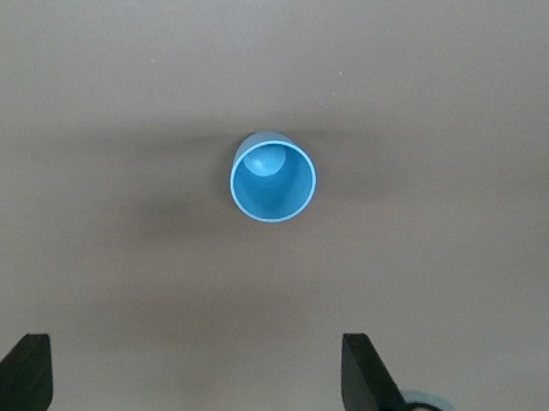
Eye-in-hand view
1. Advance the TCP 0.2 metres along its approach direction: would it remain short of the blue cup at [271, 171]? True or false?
True
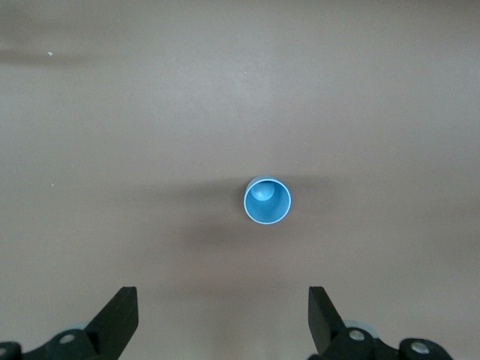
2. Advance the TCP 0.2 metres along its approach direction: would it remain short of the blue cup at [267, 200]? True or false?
True
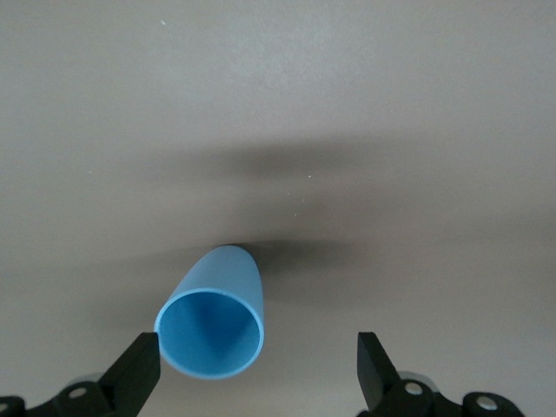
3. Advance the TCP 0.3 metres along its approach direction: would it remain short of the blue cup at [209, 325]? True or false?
False
